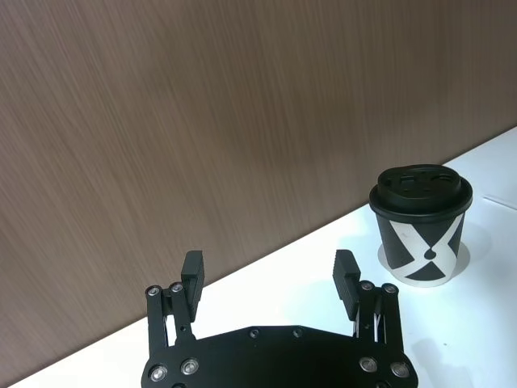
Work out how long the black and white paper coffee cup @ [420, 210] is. 121 millimeters.
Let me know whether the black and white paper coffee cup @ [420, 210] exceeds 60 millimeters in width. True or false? True.
